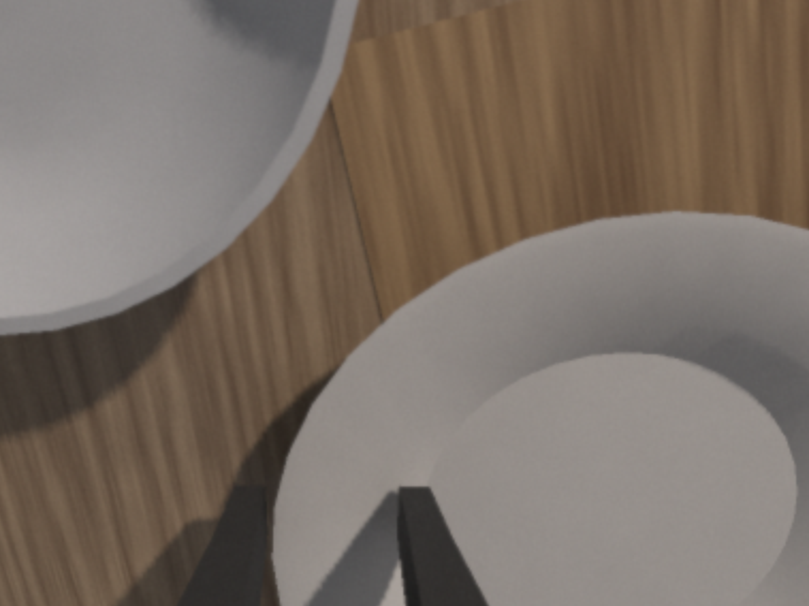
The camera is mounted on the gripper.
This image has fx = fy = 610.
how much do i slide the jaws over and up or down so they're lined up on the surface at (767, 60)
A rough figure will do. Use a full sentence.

In the plane perpendicular to the gripper's axis, the tool must move to align with the surface at (767, 60) by 3 in right and 3 in up.

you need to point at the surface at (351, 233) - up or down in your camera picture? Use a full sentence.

The gripper, to aim squarely at the surface at (351, 233), must move in the image up.

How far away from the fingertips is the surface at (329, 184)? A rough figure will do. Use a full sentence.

The gap between the jaw tips and the surface at (329, 184) is about 3 in.

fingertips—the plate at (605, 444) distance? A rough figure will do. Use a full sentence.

From the fingertips, the distance to the plate at (605, 444) comes to 2 in.

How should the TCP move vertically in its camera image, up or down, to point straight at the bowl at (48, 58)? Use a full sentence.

In my own camera frame, to point at the bowl at (48, 58) I have to go up.

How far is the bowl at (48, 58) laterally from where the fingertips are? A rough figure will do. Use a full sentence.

Laterally, the bowl at (48, 58) lies away from the gripper tips by 2 in left.

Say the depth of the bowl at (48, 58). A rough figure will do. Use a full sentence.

The image puts the bowl at (48, 58) at a depth of 4 in.

